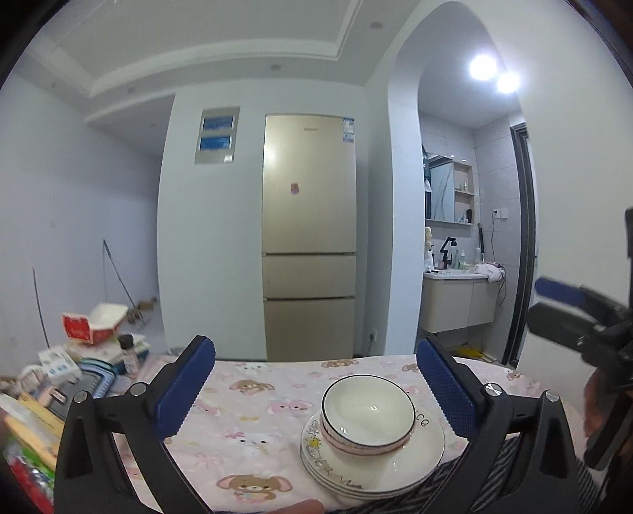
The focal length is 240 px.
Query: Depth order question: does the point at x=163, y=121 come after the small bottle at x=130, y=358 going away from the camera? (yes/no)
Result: yes
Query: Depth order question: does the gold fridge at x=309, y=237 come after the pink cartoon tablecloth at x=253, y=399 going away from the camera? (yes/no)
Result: yes
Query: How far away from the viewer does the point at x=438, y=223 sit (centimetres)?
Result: It's about 191.0 cm away.
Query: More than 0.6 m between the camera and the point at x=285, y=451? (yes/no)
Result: no
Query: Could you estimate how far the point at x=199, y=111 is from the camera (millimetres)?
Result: Looks like 1569 mm.
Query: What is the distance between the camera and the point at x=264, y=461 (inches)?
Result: About 10.4 in.
